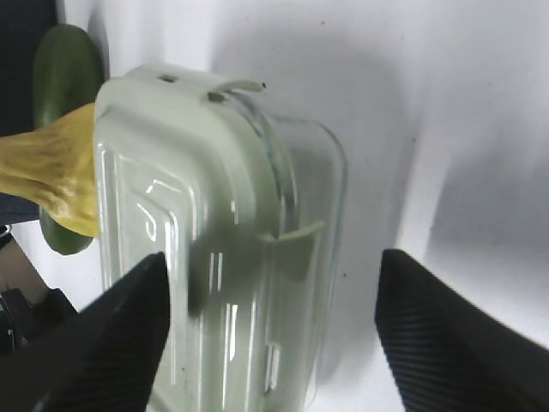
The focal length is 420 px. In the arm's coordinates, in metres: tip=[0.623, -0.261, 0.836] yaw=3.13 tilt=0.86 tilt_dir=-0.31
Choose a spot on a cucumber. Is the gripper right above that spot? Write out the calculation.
Cucumber: pixel (69, 77)
Spot straight below the gripper: (272, 278)
Gap right in the image ≈ -0.209 m
Gap up in the image ≈ 0.065 m
Image right, in the arm's axes = (cos(yaw), sin(yaw)) = (cos(3.13), sin(3.13)) = (-1.000, 0.012)
Image up, in the arm's axes = (-sin(yaw), cos(yaw)) = (-0.012, -1.000)
Move = gap right × image right + gap up × image up = -0.209 × (-1.000, 0.012) + 0.065 × (-0.012, -1.000) = (0.208, -0.068) m
Target = tip + move = (0.623, -0.261) + (0.208, -0.068) = (0.831, -0.329) m
Length of the move = √(0.208² + (-0.068)²) = 0.219 m
Lined up (within 0.02 m)? 0.219 ≥ 0.02, so no
